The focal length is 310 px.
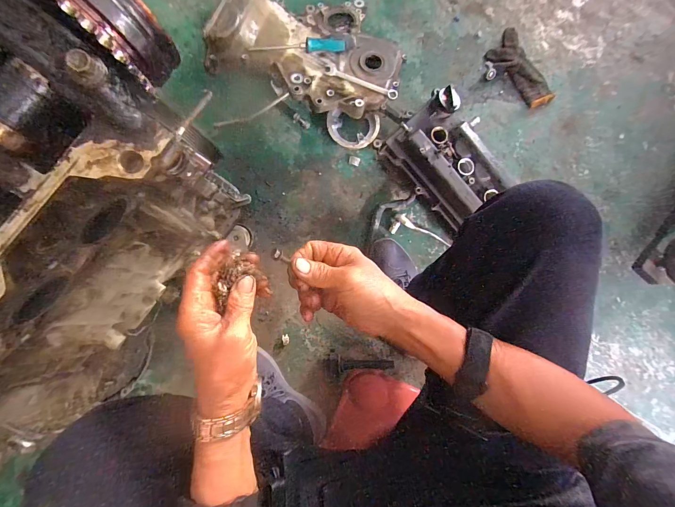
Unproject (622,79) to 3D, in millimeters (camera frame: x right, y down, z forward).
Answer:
(653, -398, 703)

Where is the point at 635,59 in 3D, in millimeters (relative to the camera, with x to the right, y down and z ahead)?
(677, -441, 699)

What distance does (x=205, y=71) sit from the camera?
0.651 metres

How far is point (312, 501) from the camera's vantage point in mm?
344

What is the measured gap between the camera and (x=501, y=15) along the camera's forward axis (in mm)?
726

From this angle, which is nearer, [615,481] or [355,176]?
[615,481]

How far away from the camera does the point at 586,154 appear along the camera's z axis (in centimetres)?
71.0

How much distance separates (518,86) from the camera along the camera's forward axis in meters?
0.727

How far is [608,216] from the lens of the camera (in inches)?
28.05

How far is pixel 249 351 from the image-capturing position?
253 mm

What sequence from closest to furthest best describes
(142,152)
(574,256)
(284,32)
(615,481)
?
(142,152), (615,481), (574,256), (284,32)

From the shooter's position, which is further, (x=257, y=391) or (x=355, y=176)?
(x=355, y=176)

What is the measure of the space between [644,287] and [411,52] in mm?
765

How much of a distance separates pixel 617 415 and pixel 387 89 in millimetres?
610

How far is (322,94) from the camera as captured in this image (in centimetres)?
64.8

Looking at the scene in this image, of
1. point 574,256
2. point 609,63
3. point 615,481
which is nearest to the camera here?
point 615,481

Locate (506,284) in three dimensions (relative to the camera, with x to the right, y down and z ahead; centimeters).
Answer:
(21.6, 4.0, 39.4)

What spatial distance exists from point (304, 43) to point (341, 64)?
0.090 metres

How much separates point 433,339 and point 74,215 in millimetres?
305

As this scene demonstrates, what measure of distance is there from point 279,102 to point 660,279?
35.71 inches

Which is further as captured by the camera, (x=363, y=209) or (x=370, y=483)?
(x=363, y=209)

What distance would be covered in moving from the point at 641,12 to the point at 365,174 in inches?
28.78

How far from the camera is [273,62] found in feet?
2.134
